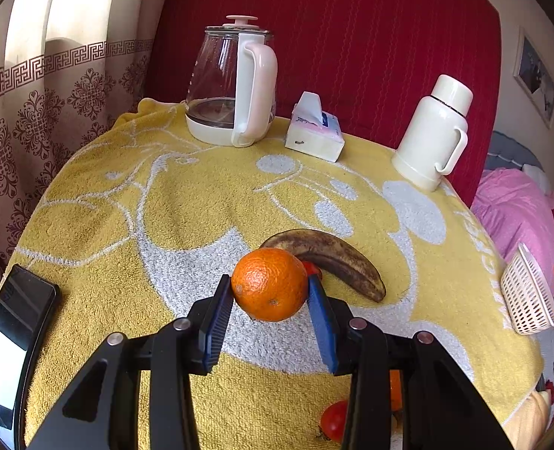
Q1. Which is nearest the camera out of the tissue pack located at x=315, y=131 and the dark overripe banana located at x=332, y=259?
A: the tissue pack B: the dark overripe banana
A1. B

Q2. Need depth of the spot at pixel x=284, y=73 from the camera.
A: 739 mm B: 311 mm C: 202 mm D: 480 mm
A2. A

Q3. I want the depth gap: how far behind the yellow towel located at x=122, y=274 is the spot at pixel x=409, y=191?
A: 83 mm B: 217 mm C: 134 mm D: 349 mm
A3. B

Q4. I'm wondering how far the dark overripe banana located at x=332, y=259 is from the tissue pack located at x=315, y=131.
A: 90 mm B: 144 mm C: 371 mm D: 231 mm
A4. D

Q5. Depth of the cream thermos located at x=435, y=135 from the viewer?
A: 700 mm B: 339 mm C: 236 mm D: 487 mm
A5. B

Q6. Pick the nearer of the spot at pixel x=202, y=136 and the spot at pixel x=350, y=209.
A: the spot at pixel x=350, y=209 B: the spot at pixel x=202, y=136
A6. A

